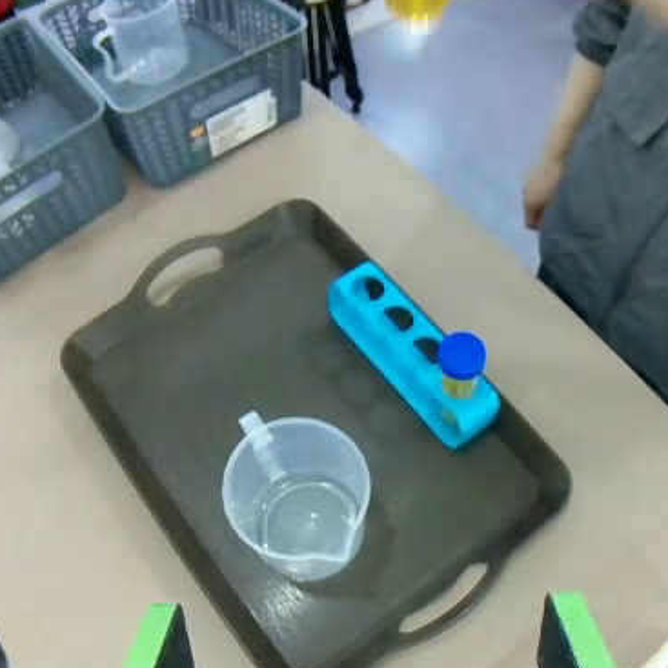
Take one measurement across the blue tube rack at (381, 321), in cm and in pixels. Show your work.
Physical span: about 17.5 cm
Edge pixels: (344, 276), (481, 431)
Span in pixels = sqrt((481 - 344)^2 + (431 - 276)^2) = 207 px
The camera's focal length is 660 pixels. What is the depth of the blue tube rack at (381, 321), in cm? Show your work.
Depth = focal length * physical span / span in pixels = 660 * 17.5 / 207 = 55.8 cm
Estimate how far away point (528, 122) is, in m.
1.95
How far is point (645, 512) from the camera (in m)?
0.53
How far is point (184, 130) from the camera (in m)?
0.62
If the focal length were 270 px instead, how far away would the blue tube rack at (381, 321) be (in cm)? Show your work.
Depth = focal length * physical span / span in pixels = 270 * 17.5 / 207 = 22.8 cm
